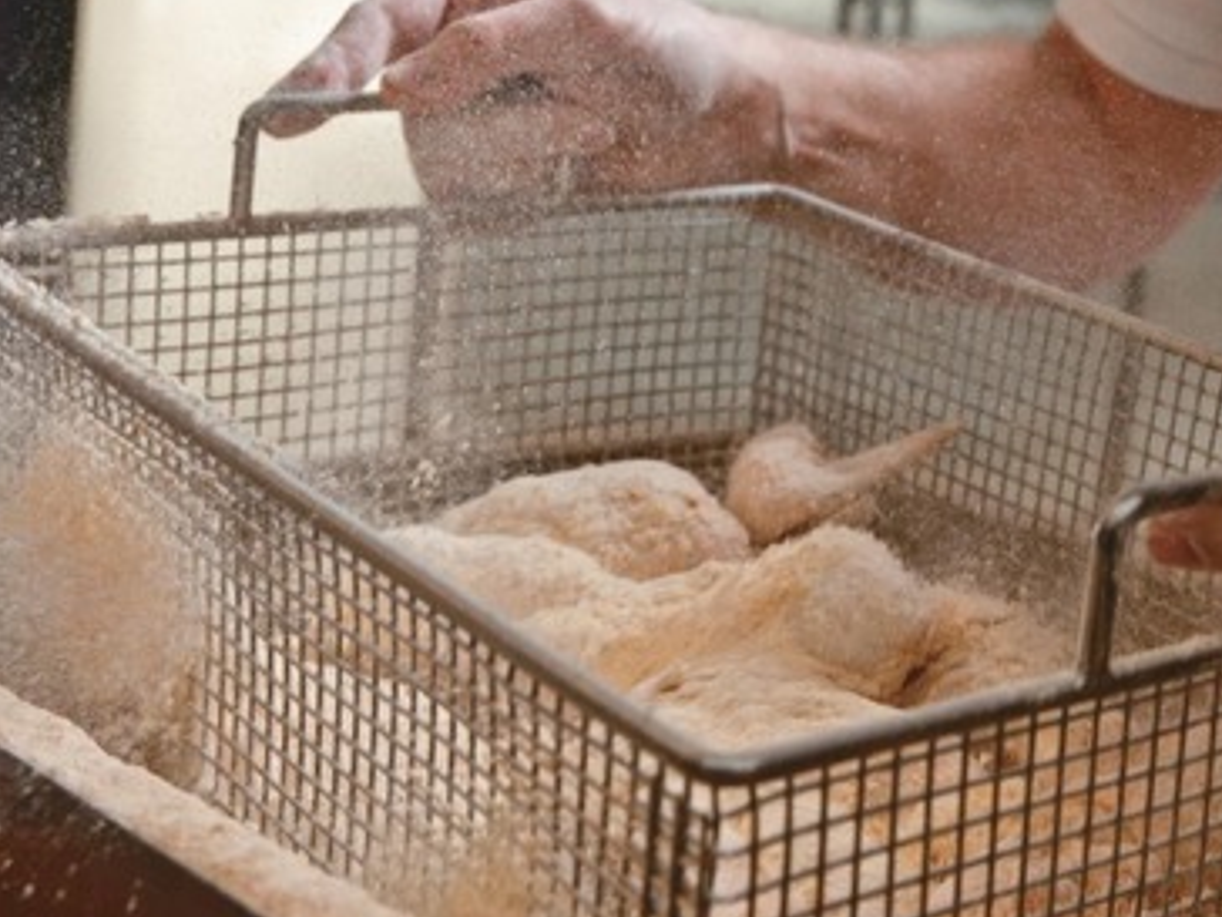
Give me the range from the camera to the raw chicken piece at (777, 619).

Close to 100.7 centimeters.

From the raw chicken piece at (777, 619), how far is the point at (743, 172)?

The distance is about 23.7 centimeters.

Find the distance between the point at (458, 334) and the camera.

Around 113.2 centimeters.

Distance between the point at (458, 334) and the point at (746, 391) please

Just about 13.6 centimeters.

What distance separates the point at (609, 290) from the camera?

Maybe 118.0 centimeters.

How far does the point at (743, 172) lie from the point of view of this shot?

Roughly 120.9 centimeters.

